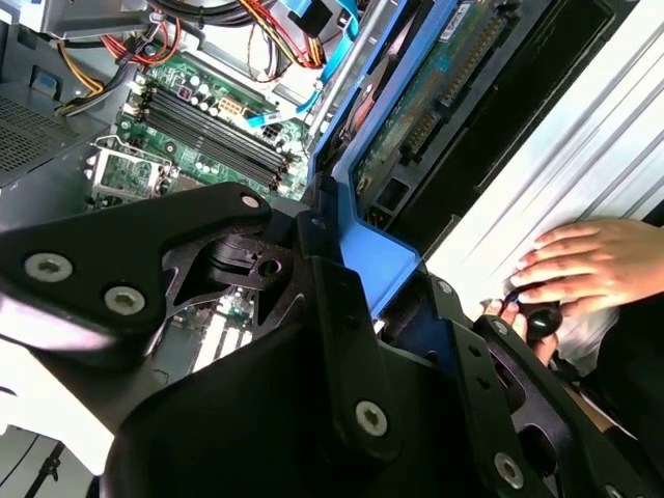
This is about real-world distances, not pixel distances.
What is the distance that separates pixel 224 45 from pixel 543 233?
37.7 centimetres

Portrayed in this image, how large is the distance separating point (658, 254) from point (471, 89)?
42.5 cm

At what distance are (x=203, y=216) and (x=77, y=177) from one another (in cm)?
34.3

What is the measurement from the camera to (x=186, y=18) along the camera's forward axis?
29.2cm

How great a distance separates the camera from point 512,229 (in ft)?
1.48

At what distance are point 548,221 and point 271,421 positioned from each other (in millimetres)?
456

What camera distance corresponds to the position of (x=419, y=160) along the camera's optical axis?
0.406 feet

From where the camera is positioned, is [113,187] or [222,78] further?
[113,187]

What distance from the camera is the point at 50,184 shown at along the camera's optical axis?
1.058 ft

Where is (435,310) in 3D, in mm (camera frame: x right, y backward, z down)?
(29, -114, 18)

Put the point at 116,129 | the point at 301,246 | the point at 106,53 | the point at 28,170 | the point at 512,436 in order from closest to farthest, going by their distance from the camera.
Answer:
the point at 512,436 < the point at 301,246 < the point at 28,170 < the point at 106,53 < the point at 116,129

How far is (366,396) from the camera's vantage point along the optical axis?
6.8 cm

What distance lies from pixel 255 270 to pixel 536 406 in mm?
78

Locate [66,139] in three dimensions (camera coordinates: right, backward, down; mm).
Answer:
(-218, -335, -89)

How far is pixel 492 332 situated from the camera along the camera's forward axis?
0.387ft

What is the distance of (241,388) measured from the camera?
67 mm

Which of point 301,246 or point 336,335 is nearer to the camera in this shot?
point 336,335

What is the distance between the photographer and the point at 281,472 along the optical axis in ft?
0.19

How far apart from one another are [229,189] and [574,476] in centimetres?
10.3

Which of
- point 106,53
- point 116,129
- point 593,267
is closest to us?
point 106,53

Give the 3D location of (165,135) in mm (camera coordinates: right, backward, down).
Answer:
(-154, -381, -104)

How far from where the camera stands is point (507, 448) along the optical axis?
74 millimetres

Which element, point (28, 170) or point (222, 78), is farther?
point (222, 78)
